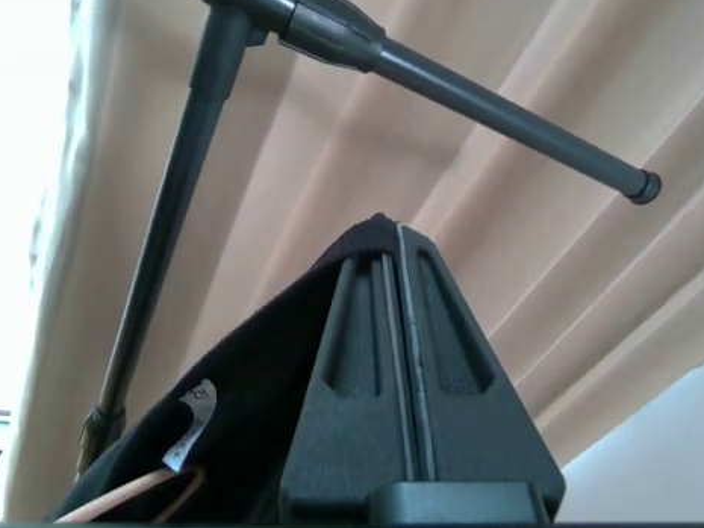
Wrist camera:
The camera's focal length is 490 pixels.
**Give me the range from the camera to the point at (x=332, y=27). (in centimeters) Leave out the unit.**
23.4

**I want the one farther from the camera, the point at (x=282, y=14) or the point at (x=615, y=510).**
point at (x=615, y=510)

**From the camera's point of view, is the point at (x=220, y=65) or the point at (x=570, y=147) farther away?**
point at (x=570, y=147)

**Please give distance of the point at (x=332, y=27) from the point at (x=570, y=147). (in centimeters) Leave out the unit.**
16.7

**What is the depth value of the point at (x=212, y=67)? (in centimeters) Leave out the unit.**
24.4

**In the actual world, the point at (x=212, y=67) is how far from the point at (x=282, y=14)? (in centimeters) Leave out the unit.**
4.5

